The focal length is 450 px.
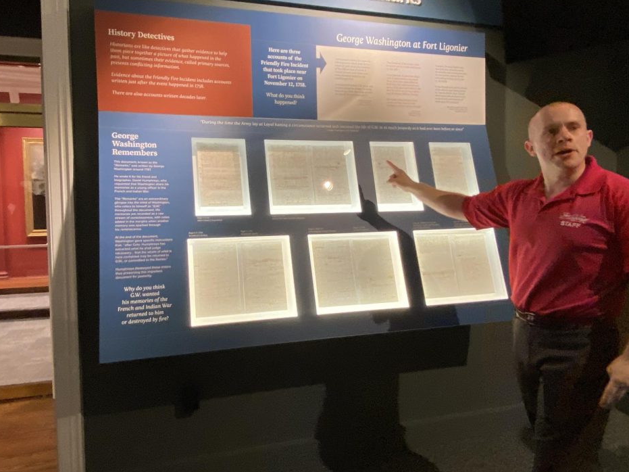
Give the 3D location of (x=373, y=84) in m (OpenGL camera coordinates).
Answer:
(0.29, 0.75, -2.26)

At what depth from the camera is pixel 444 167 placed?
2.35m

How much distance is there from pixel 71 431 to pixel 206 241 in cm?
105

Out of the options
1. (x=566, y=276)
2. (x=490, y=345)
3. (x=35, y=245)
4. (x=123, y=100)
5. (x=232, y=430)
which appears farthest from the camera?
(x=35, y=245)

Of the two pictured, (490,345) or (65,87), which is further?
(490,345)

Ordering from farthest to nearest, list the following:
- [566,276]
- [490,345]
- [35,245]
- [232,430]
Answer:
[35,245]
[490,345]
[232,430]
[566,276]

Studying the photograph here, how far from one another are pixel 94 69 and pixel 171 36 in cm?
38

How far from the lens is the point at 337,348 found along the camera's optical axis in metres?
2.37

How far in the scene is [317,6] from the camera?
7.20 feet

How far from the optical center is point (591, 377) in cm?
152

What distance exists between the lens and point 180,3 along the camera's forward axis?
6.43 ft

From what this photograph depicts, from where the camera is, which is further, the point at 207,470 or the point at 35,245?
the point at 35,245

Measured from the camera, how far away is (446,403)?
2.62 metres

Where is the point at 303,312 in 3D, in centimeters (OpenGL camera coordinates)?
(-5, -34, -203)

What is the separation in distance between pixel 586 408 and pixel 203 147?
1693 mm

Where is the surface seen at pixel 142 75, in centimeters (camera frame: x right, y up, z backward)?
(-73, 68, -186)

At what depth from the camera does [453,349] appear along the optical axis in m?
2.62

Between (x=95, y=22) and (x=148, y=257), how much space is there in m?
1.00

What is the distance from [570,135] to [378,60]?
1056 millimetres

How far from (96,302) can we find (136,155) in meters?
0.69

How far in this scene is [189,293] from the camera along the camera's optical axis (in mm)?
1875

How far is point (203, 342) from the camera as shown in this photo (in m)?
1.89

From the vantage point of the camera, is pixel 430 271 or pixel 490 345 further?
pixel 490 345
